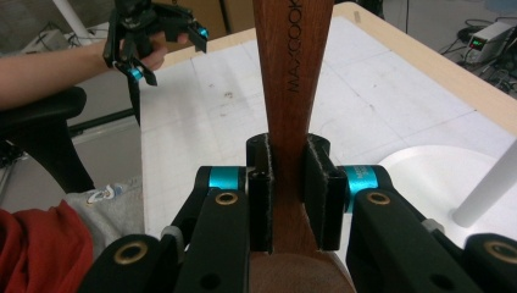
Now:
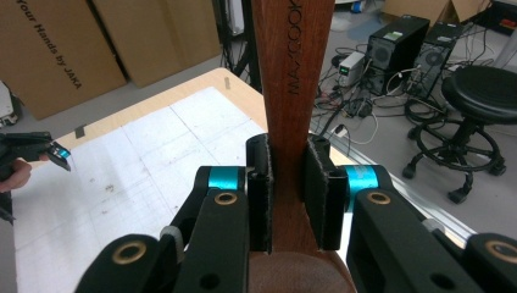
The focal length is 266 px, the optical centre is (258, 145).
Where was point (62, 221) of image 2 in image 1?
[183, 116]
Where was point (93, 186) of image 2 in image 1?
[212, 90]
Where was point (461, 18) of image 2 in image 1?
out of view
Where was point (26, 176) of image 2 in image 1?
[161, 59]
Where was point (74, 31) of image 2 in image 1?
out of view
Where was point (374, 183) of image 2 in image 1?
on the gripper
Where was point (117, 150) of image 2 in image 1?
[237, 63]
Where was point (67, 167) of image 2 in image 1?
[206, 49]
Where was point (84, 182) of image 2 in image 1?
[204, 86]
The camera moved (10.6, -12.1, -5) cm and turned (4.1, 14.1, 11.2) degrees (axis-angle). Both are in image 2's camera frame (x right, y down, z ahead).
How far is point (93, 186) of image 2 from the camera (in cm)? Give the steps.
Match in image 1: (212, 90)
Lens distortion: small
Without the rotation = (212, 90) rotated by (-4.1, -14.1, -11.2) degrees = (132, 123)
Shift in y = 123 − 186 = -63 px
Pixels from centre = 123 − 145 = -22 px
Depth = (focal length × move down − pixels from centre × move ahead) / shift = (266 × (-12.1) − (-22) × (-5)) / (-63) = (-3218.6 − 110) / (-63) = -3328.6 / (-63) = 52.8 cm
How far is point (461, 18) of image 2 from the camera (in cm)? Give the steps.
Match in image 1: out of view, so can't triangulate
Depth ≈ 189.8 cm
